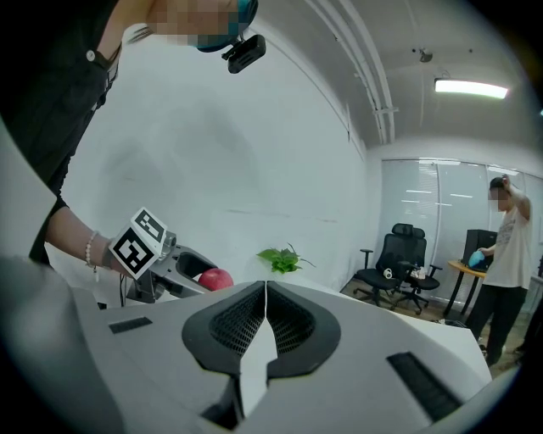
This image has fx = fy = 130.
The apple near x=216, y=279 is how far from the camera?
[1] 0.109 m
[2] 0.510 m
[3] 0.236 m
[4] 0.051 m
[3]
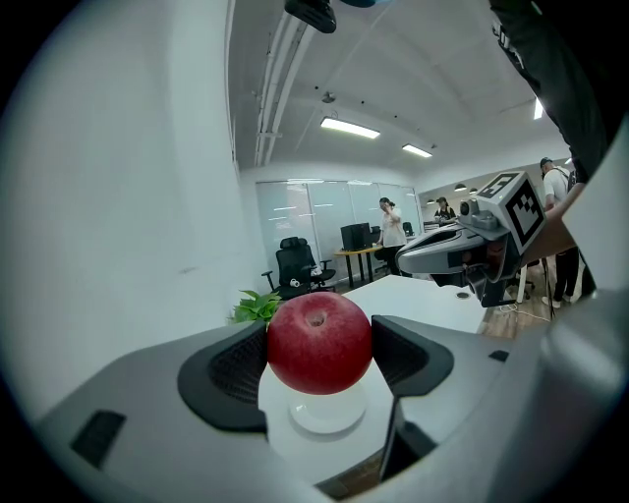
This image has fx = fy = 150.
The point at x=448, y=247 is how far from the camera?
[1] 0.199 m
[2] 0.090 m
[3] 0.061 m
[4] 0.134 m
[4]
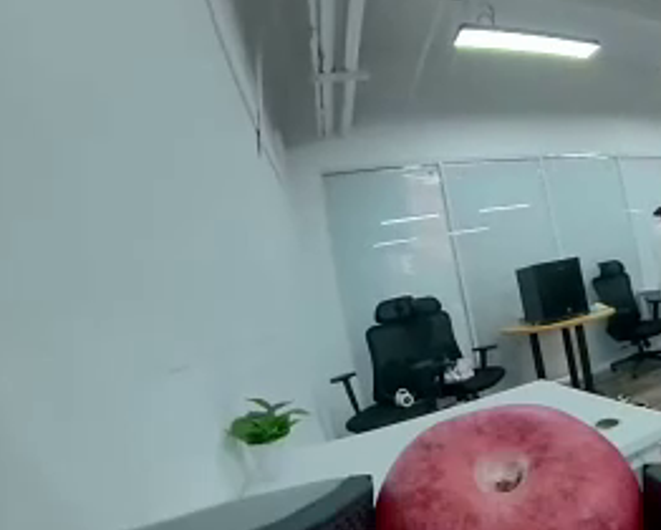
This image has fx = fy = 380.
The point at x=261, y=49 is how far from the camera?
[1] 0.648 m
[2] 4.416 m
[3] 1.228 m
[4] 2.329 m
[4]
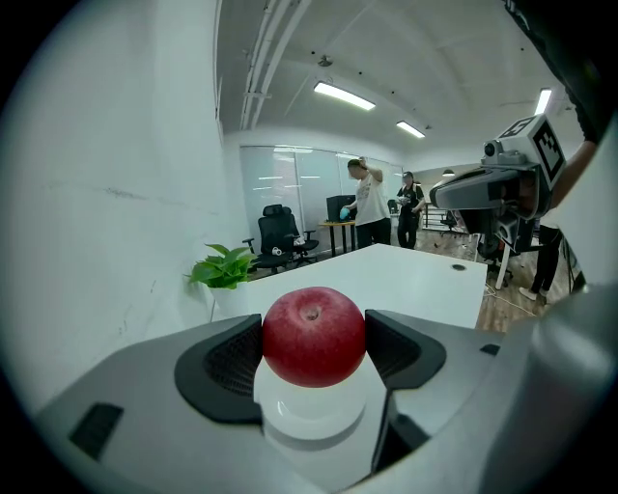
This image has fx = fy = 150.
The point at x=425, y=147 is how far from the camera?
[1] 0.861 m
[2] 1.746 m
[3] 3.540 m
[3]
